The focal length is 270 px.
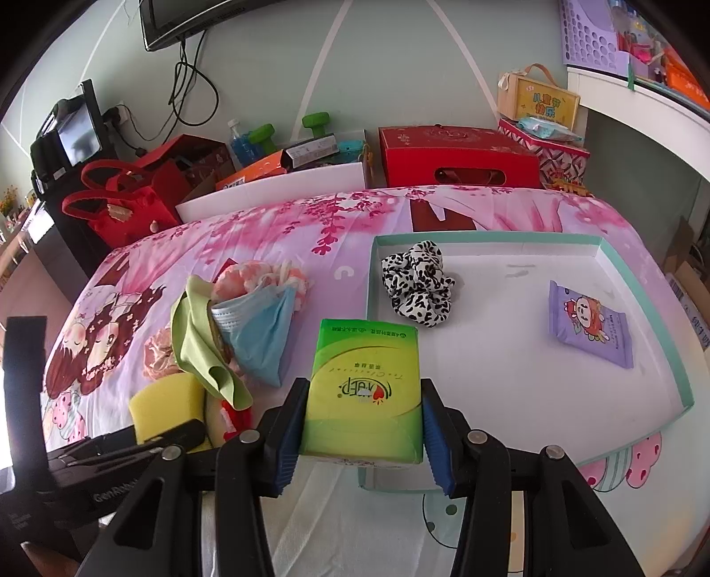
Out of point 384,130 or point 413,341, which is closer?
point 413,341

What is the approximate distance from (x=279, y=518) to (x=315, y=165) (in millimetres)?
556

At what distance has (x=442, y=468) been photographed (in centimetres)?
7.1

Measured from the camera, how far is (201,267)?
33.2cm

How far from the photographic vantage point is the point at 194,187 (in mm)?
517

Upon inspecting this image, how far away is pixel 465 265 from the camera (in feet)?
0.86

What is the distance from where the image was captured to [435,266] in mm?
209

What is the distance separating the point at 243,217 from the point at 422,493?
0.45 metres

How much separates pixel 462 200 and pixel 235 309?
0.34 m

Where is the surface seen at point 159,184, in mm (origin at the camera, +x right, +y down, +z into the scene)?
(-407, -263, 400)

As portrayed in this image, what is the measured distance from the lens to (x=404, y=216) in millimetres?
340

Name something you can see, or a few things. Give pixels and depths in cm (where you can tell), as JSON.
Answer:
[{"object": "purple packet", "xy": [588, 324], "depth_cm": 16.7}, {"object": "bed", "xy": [311, 231], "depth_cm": 34.5}, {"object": "green tissue pack", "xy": [366, 391], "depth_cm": 10.3}, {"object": "teal-rimmed tray", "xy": [639, 311]}]

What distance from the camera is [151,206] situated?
0.42m

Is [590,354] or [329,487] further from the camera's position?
[590,354]

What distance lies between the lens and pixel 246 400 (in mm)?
171

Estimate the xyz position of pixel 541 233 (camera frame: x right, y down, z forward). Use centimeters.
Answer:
(20.0, -8.8, 24.3)

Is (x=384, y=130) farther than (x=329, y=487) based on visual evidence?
Yes

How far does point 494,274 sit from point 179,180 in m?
0.63
